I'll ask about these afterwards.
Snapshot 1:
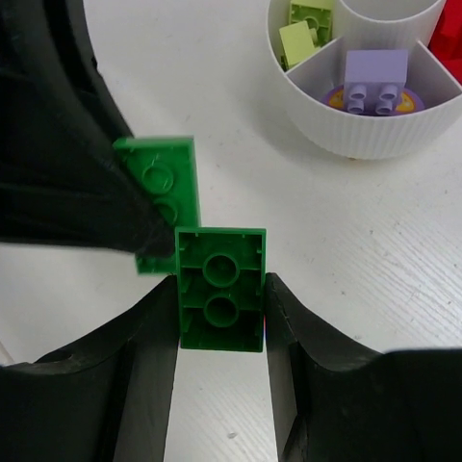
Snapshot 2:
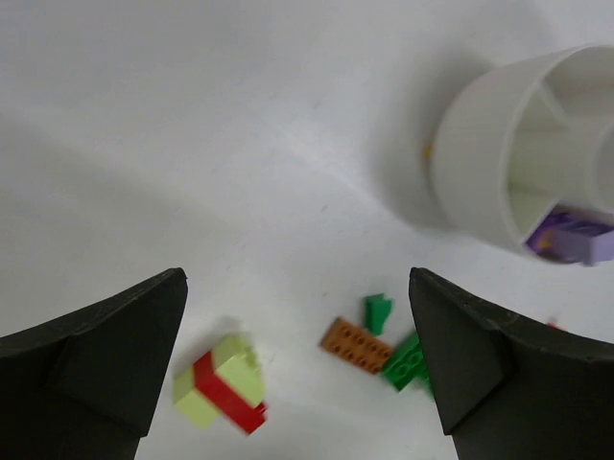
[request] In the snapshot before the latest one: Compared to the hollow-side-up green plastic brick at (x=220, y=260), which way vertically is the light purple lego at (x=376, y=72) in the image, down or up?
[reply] up
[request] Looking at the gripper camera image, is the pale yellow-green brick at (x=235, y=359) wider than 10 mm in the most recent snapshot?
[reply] yes
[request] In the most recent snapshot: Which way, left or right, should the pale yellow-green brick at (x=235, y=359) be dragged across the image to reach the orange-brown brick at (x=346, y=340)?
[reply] right
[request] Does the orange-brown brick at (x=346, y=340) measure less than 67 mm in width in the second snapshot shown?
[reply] yes
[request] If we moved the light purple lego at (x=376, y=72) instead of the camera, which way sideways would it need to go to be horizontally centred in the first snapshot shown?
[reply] left
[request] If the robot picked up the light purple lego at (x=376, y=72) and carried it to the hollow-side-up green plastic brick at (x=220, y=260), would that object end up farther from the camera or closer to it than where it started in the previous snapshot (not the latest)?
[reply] closer
